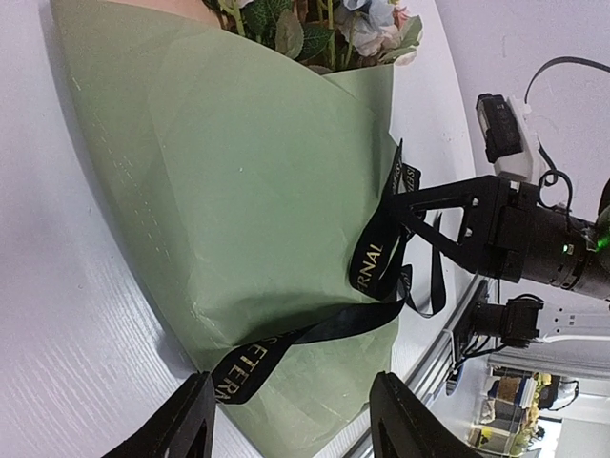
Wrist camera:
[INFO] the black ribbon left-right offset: Right by 6.2 centimeters.
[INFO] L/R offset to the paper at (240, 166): Left by 2.8 centimeters.
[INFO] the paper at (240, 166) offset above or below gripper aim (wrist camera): Up by 4.6 centimeters.
